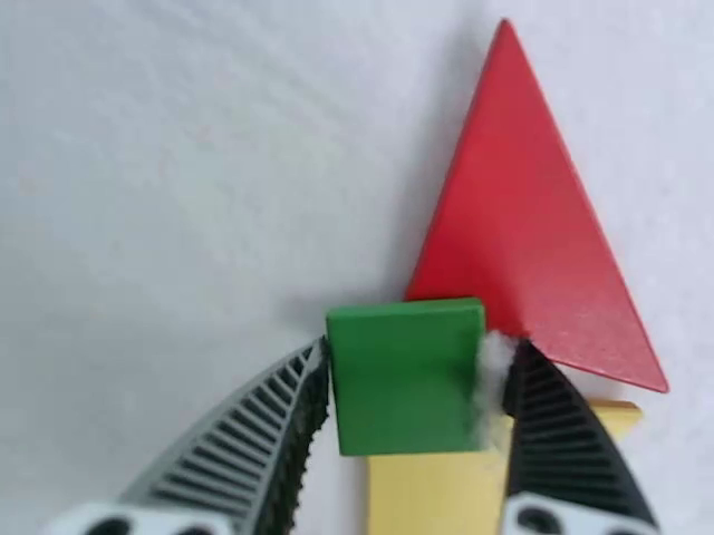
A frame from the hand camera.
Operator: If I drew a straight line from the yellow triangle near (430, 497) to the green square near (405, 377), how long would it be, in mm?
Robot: 45 mm
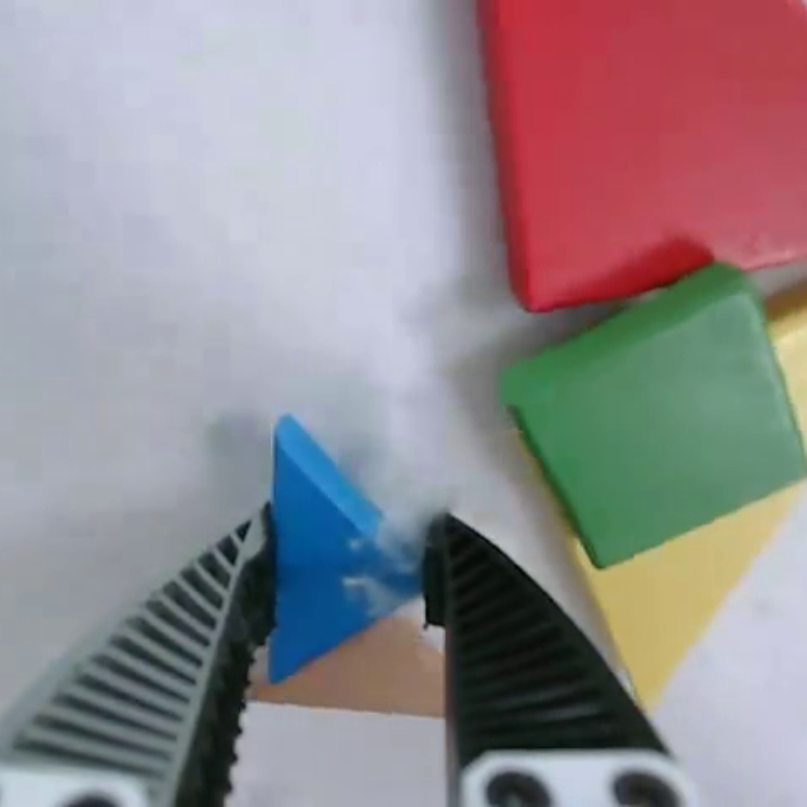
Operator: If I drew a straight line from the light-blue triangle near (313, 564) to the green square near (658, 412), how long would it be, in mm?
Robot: 55 mm
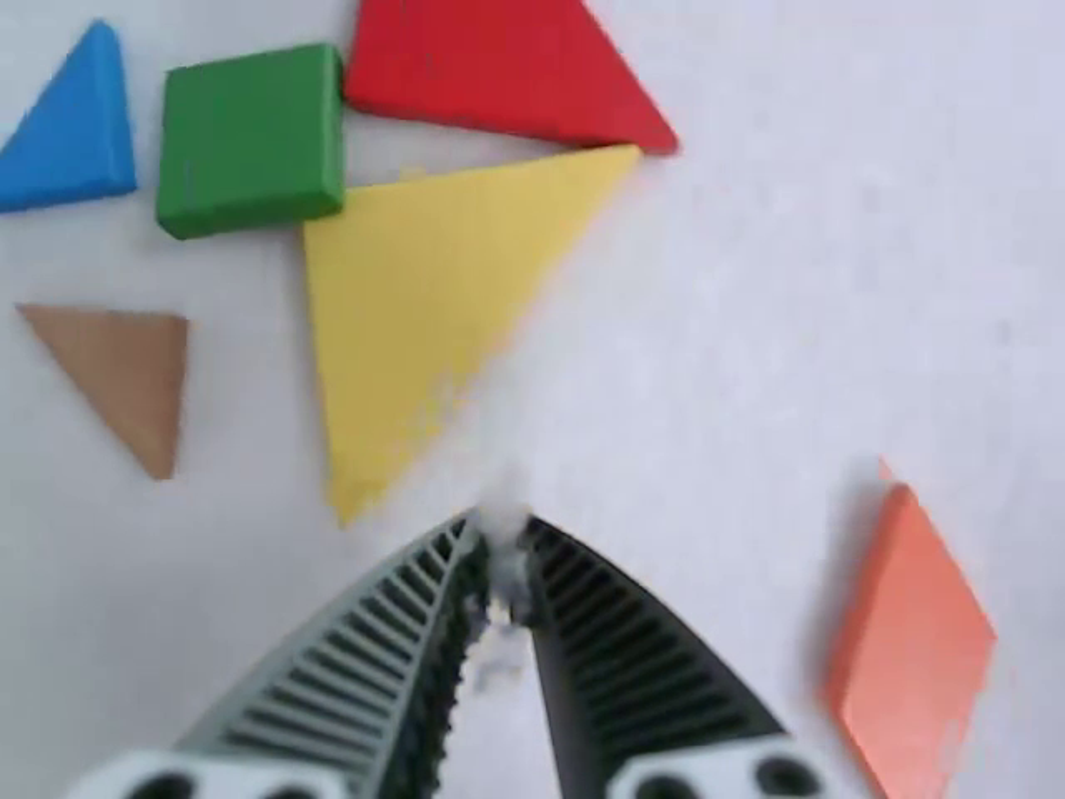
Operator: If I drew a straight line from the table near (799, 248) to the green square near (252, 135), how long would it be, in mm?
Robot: 107 mm
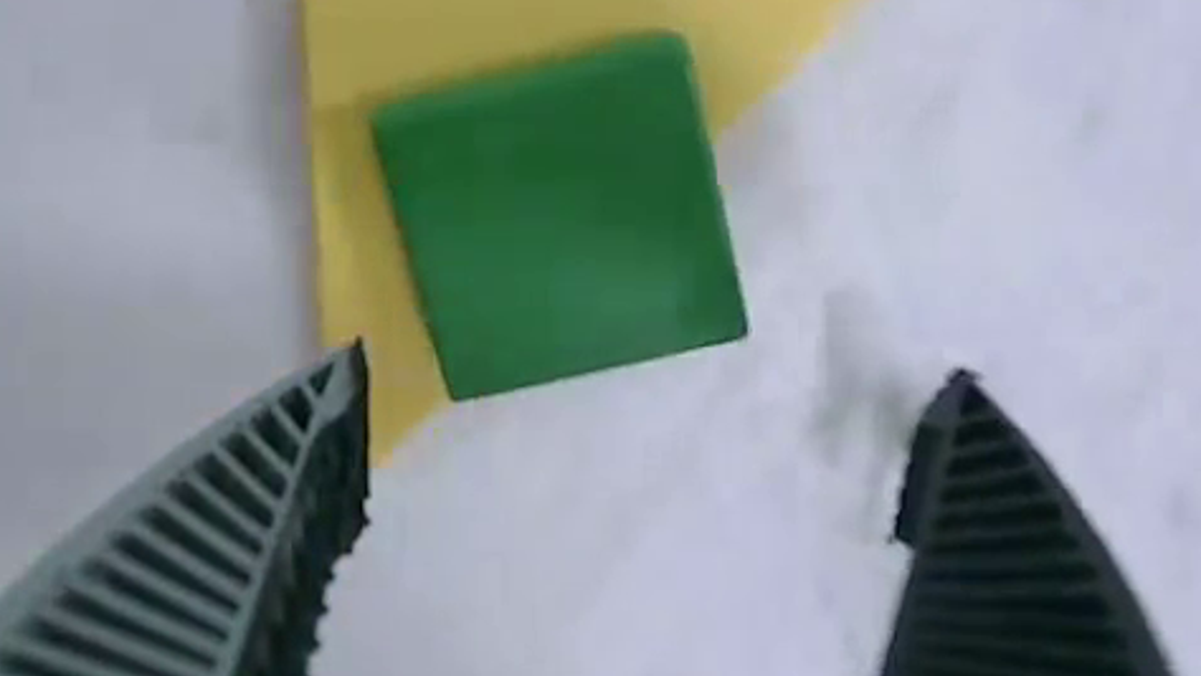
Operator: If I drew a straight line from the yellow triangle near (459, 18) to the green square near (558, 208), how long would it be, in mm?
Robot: 26 mm
